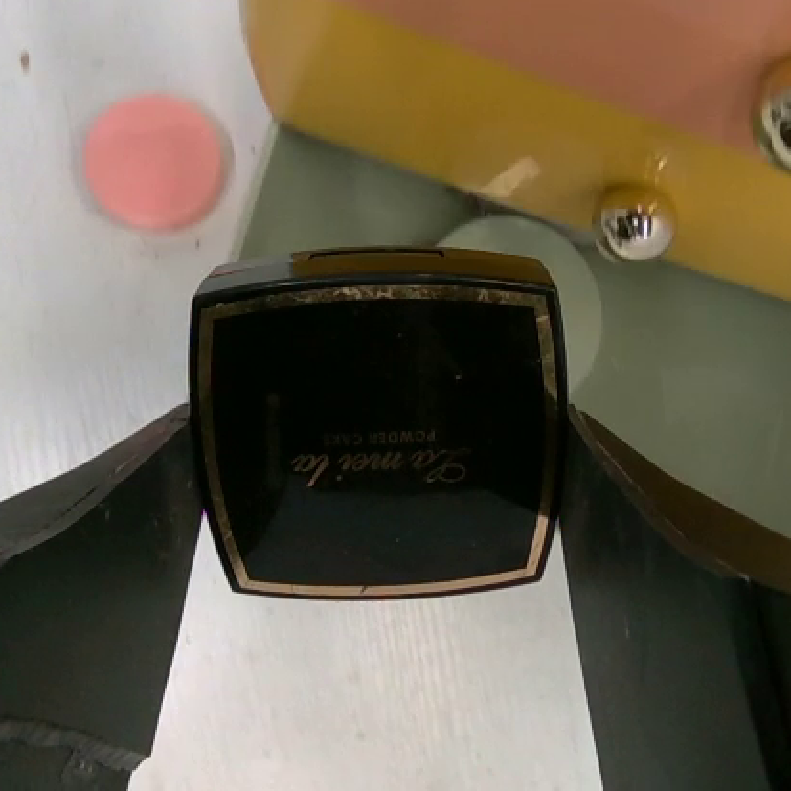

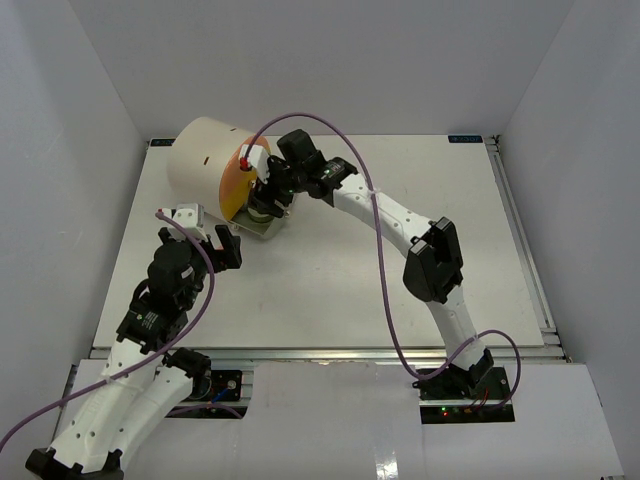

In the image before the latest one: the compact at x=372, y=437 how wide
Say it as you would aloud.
Six centimetres.
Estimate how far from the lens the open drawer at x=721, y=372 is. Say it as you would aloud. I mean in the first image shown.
Twenty-eight centimetres.
